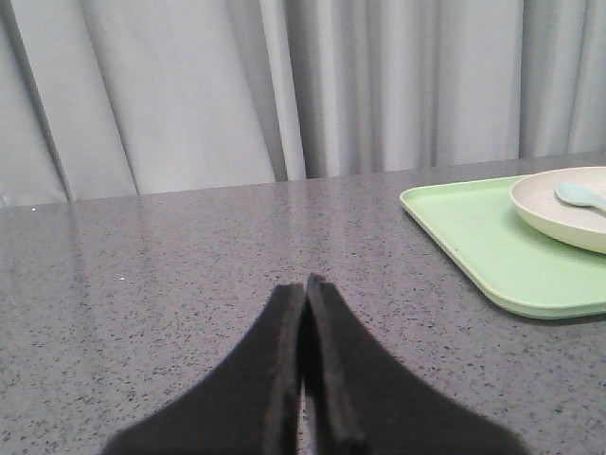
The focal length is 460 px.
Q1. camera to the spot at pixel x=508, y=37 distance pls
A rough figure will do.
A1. Looks like 0.61 m.

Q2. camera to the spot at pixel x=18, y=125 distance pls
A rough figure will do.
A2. Looks like 0.62 m.

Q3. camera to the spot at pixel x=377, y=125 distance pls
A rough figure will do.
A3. Looks like 0.66 m.

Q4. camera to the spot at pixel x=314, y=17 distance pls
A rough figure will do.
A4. Looks like 0.60 m.

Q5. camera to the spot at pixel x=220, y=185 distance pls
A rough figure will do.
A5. Looks like 0.66 m.

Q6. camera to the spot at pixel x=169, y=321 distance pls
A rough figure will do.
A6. Looks like 0.33 m.

